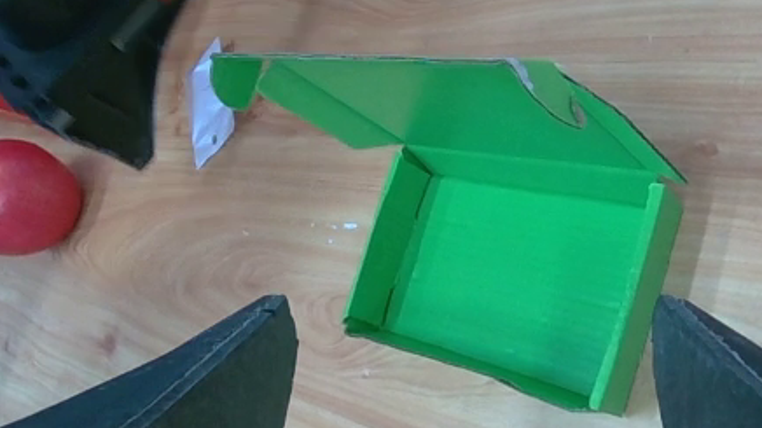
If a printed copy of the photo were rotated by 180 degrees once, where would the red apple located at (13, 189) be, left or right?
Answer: Right.
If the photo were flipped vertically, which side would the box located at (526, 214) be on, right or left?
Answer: Right.
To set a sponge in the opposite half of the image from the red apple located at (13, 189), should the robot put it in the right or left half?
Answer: Right.
